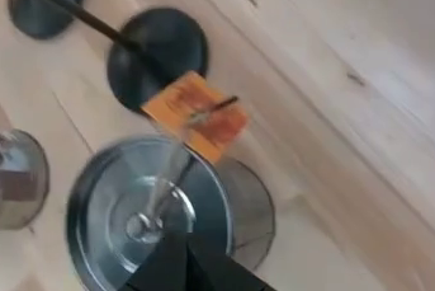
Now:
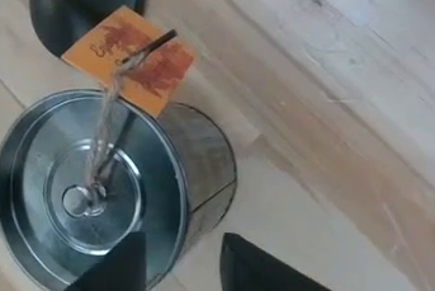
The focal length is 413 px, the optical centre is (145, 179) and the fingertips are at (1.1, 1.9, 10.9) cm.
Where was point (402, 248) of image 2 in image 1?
out of view
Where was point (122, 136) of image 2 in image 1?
[182, 177]
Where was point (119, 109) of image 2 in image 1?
[183, 155]
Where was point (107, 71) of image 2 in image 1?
[177, 123]
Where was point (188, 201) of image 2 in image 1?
[234, 237]
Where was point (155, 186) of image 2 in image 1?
[205, 221]
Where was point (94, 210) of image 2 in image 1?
[150, 236]
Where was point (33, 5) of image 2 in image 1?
[110, 61]
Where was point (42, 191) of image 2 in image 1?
[106, 217]
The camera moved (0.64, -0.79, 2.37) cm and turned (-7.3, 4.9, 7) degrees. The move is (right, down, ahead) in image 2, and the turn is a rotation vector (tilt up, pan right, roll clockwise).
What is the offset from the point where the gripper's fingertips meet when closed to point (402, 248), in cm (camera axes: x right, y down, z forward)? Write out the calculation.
Match in image 1: out of view, so can't triangulate
Depth ≈ 18.1 cm
Right of the camera = (x - centre x) × depth / focal length = (402 - 145) × 18.1 / 413 = 11.3 cm
Down from the camera = (y - centre y) × depth / focal length = (248 - 179) × 18.1 / 413 = 3.0 cm
From the fingertips = (right, down, depth) - fingertips = (11.3, 3.0, 18.1) - (1.1, 1.9, 10.9) = (10.2, 1.1, 7.2) cm
Would closing now pinch that exact spot? no
